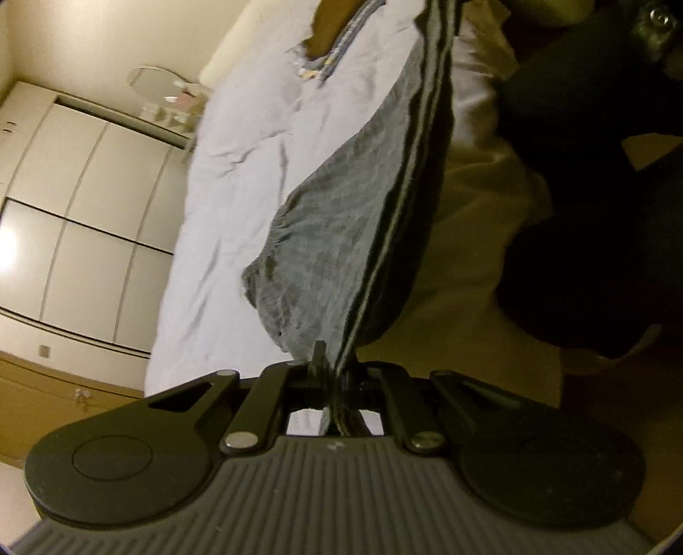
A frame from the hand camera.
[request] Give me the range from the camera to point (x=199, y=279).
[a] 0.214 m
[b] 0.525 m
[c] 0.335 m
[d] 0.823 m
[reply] d
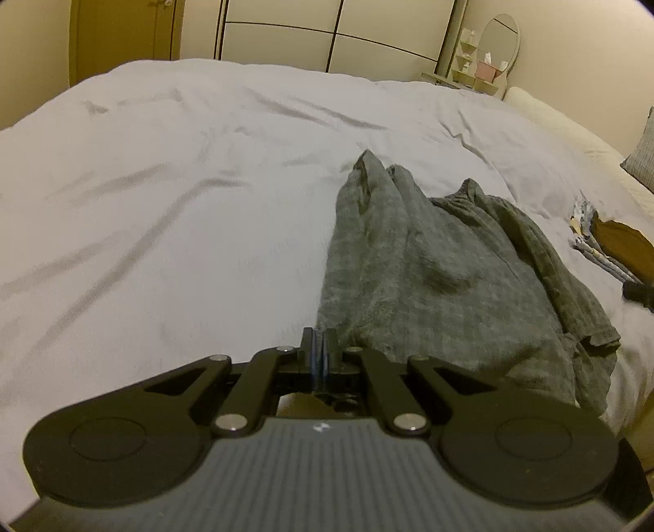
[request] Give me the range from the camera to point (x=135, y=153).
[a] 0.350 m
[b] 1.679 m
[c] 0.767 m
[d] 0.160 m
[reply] a
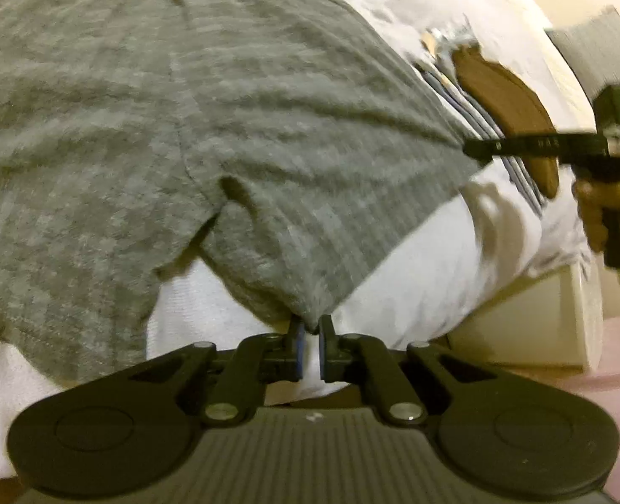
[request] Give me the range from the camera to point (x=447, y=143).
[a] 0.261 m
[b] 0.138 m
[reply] a
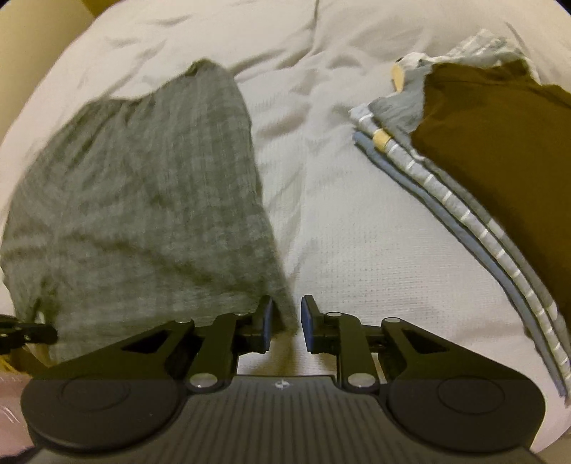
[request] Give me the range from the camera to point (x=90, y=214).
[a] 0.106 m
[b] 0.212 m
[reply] b
